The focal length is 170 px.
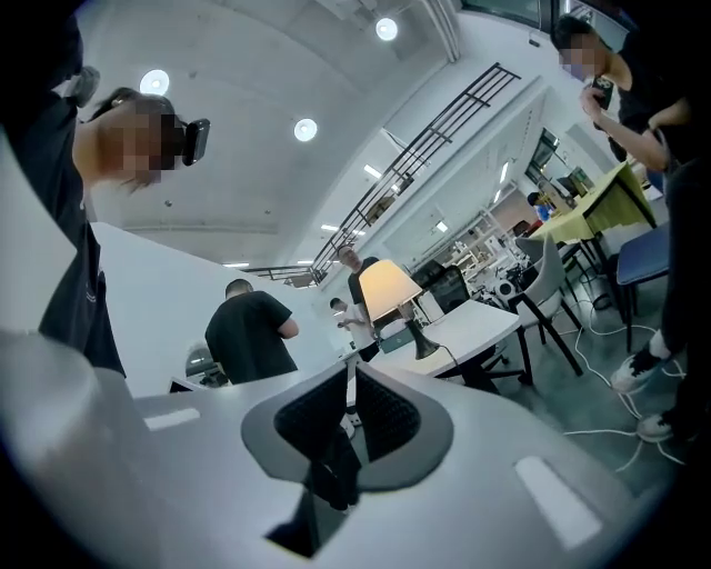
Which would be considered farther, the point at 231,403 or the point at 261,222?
the point at 261,222

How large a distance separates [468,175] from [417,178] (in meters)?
1.142

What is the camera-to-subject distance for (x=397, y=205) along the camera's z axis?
328.5 cm

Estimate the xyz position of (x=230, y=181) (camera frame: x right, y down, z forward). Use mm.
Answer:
(-3026, -2469, 3255)

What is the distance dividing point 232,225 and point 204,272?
3.340 meters

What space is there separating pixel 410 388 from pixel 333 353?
2690 millimetres

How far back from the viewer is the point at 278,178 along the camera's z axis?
3.804 meters

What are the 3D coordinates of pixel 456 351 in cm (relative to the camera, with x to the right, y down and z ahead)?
(27.7, 18.9, 38.7)

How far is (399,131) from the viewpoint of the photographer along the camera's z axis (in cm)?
322.4

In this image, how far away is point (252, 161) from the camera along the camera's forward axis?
3.127 metres

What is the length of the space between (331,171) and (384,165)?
1.545 metres

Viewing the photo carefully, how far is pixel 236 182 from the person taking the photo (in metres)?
3.354

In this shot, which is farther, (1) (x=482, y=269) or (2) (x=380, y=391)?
(1) (x=482, y=269)

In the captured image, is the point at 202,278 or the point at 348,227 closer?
the point at 202,278

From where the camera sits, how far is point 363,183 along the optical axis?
4.749m

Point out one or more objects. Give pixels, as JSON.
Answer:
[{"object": "chair", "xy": [550, 277]}]

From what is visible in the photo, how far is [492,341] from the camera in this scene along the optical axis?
12.11 inches

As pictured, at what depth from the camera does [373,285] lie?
559 millimetres
